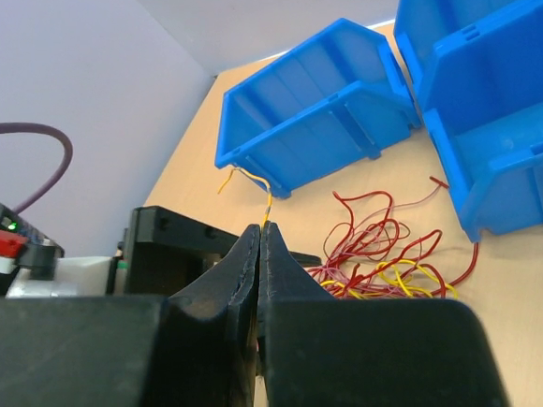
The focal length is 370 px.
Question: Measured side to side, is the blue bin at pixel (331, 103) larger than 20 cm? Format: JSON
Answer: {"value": true}

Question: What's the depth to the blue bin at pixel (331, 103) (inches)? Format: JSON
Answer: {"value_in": 15.4}

